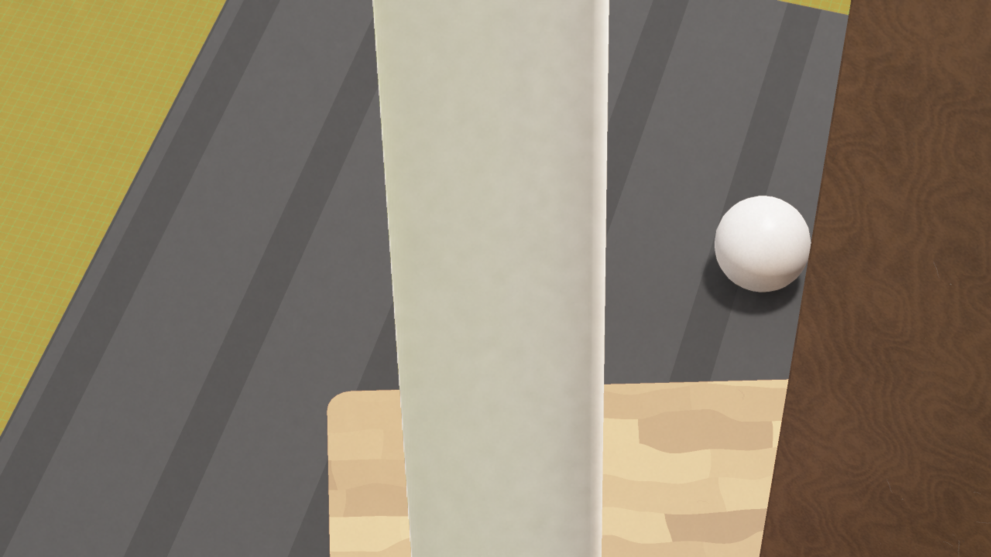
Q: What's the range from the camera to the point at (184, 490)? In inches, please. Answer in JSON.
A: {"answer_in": 38.2}
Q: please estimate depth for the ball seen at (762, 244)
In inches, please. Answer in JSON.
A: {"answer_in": 39.9}
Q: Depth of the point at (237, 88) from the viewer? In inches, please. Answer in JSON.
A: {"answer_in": 43.6}
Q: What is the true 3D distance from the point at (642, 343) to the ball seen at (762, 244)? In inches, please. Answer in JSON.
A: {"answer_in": 2.3}
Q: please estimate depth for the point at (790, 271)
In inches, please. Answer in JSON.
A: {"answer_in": 40.2}
